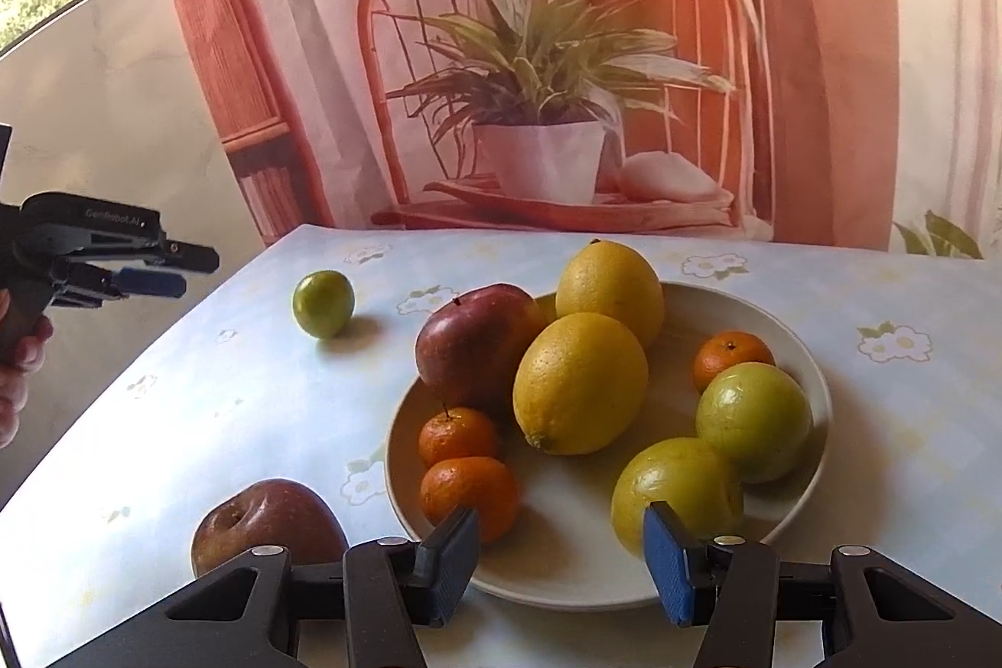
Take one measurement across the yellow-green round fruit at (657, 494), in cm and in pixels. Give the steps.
Physical size ~ 4.4 cm
Edges: (611, 504), (738, 479)
Size in the image = sqrt((738 - 611)**2 + (504 - 479)**2) = 129 px
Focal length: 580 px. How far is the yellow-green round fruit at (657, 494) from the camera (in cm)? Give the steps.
Distance = focal length * physical size / size in the image = 580 * 4.4 / 129 = 19.8 cm
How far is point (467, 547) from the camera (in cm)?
12.0
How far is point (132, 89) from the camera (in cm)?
67.6
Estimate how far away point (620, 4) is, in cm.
39.2
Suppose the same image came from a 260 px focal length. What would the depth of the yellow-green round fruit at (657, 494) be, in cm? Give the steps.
Distance = focal length * physical size / size in the image = 260 * 4.4 / 129 = 8.9 cm
